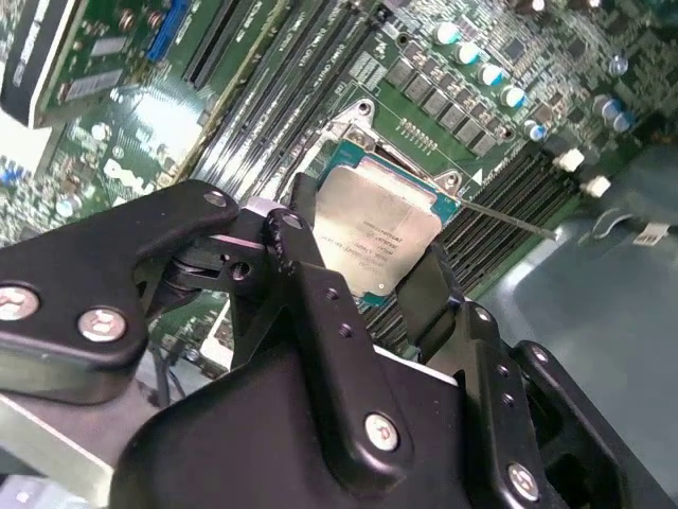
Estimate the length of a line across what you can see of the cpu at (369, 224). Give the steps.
Actual size ~ 4.3 cm
Opposite edges: (317, 191), (421, 256)
Size in pixels = sqrt((421 - 317)**2 + (256 - 191)**2) = 123 px
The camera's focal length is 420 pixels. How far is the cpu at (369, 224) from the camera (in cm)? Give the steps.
Depth = focal length * actual size / size in pixels = 420 * 4.3 / 123 = 14.7 cm
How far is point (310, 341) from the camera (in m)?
0.07
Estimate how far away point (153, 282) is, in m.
0.09
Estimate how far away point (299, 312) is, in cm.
8.1
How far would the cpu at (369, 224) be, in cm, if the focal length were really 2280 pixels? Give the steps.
Depth = focal length * actual size / size in pixels = 2280 * 4.3 / 123 = 79.7 cm
